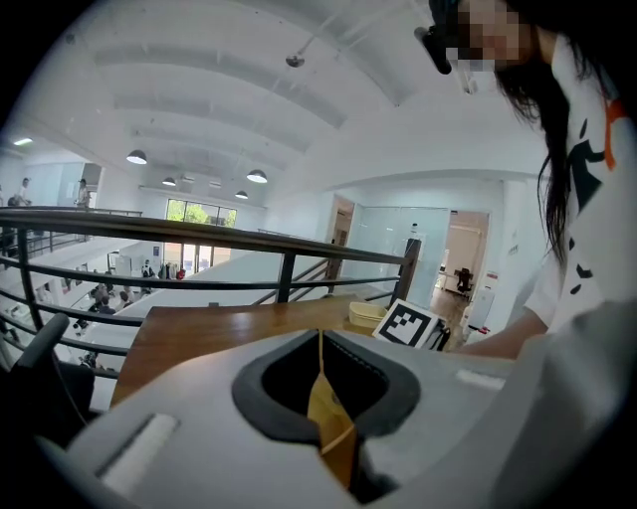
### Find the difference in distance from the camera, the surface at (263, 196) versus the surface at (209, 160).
1.95 metres.

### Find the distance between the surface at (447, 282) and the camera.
4.43 metres.

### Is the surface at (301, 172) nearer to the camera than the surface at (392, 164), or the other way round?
The surface at (392, 164).

